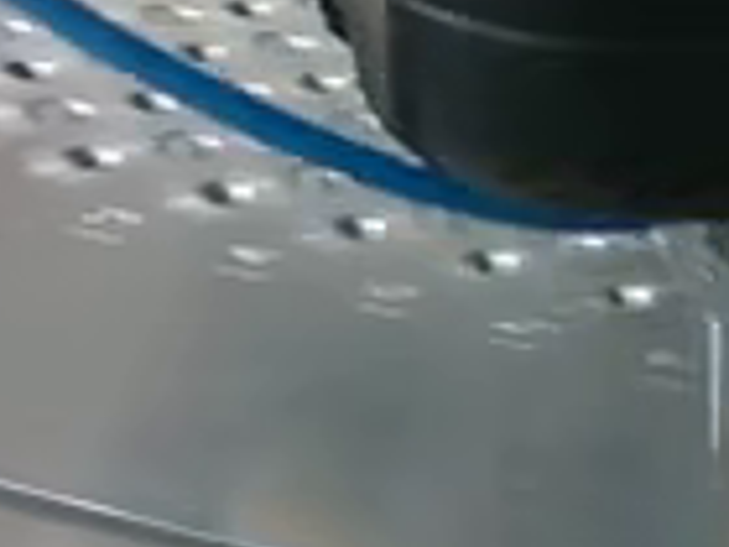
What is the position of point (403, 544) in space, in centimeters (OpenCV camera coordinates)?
(0.4, 3.1, 18.1)

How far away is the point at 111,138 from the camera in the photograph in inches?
9.90

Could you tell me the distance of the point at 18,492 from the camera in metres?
0.184

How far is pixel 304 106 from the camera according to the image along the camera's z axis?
0.875 feet

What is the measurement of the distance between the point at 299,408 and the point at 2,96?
0.284 ft

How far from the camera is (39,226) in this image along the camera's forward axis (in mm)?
230

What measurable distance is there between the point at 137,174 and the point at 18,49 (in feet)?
0.137

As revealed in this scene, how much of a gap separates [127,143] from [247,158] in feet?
0.058

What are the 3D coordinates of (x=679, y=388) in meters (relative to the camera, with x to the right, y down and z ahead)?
(0.042, 0.015, 0.211)

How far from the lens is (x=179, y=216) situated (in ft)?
0.773

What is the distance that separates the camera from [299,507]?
0.608 ft

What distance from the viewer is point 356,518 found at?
0.607ft

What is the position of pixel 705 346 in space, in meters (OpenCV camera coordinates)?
(0.048, 0.010, 0.220)

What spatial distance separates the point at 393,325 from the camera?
0.217 metres

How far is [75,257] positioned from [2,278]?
10 mm

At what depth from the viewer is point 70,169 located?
9.56 inches

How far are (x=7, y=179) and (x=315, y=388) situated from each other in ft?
0.204
